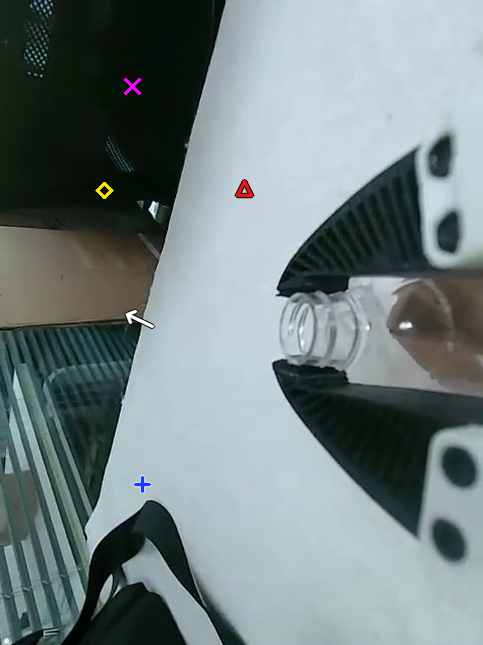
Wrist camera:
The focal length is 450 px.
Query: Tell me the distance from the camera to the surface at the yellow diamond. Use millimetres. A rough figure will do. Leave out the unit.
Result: 516
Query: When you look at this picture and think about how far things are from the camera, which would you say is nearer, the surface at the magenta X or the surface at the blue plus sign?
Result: surface at the magenta X
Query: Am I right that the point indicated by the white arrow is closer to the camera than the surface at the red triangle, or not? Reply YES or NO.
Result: NO.
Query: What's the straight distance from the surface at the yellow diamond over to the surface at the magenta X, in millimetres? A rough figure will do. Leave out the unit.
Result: 118
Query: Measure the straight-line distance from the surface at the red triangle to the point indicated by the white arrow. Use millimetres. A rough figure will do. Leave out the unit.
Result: 731
